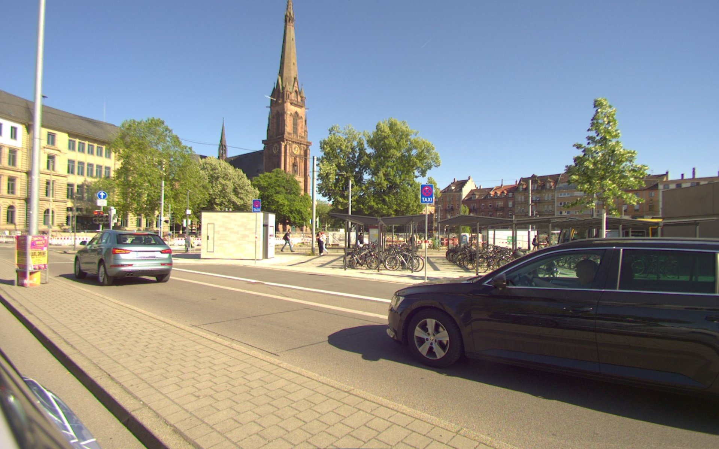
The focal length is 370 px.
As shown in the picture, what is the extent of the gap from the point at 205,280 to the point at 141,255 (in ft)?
10.1

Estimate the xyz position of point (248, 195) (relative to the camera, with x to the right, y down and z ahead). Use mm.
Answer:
(-21807, -5633, 76866)

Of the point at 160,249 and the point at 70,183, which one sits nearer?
the point at 160,249

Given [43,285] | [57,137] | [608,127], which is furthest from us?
[57,137]

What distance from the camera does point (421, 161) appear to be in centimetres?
5996

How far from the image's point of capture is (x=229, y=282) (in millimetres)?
12677

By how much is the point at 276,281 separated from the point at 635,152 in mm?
11604

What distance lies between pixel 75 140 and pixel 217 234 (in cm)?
6635

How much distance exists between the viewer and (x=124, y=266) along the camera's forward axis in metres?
9.97

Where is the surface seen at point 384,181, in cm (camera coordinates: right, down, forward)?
(477, -646, 5905)

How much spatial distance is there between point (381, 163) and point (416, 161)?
5413mm

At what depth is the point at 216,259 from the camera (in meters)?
22.3

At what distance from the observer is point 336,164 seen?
62.6 meters

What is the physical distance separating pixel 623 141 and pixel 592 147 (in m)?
1.47

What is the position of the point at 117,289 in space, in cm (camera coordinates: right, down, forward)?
(-642, 173, 1014)

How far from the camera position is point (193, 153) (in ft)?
220

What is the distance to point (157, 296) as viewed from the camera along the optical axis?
28.8 ft

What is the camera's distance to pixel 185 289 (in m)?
10.4

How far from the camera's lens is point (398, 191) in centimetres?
6406

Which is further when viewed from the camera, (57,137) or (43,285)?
(57,137)

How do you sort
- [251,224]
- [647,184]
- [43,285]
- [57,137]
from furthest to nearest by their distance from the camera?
[57,137]
[251,224]
[647,184]
[43,285]

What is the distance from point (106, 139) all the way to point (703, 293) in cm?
9249

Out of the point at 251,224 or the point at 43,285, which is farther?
the point at 251,224
